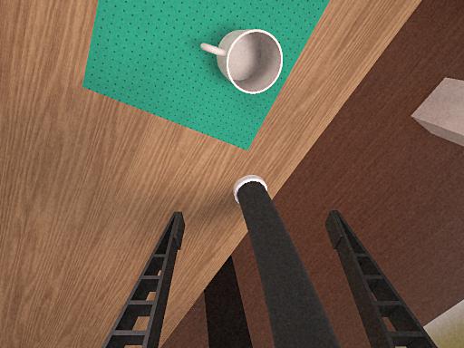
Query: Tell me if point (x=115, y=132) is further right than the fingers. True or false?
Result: false
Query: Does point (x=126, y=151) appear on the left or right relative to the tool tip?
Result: left
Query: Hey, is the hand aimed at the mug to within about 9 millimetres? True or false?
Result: false
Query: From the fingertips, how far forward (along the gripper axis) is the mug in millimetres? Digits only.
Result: 400
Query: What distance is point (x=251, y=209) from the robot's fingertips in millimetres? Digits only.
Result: 367
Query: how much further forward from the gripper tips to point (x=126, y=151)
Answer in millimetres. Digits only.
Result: 323
